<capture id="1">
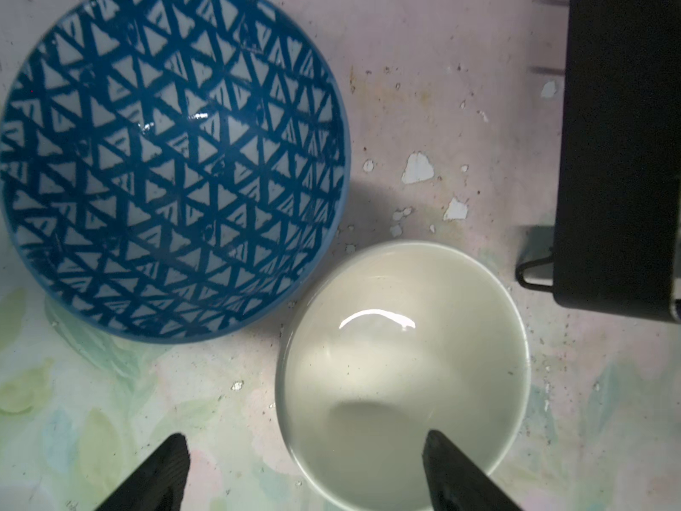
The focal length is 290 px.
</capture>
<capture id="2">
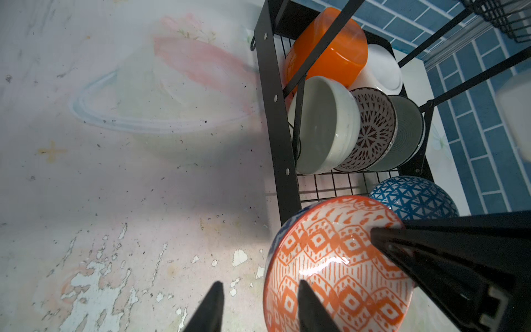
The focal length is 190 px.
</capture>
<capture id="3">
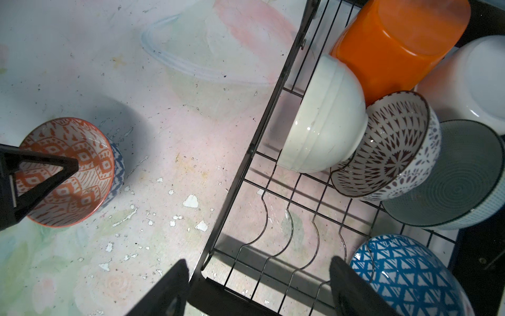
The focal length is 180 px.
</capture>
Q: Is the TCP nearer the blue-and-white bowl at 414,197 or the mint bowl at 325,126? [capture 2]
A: mint bowl
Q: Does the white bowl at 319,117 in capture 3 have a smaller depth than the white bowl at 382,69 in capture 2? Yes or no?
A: yes
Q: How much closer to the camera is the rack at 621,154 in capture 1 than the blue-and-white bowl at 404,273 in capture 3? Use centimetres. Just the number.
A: 5.6
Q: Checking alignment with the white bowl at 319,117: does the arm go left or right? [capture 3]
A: right
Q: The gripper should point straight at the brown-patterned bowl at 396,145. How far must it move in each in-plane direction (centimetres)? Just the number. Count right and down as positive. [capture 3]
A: 16.1, -1.5
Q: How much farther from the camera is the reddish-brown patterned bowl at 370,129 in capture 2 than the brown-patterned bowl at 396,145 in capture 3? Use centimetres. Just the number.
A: 4.8
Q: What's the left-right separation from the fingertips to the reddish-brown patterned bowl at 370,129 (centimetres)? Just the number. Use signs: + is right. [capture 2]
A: 15.1
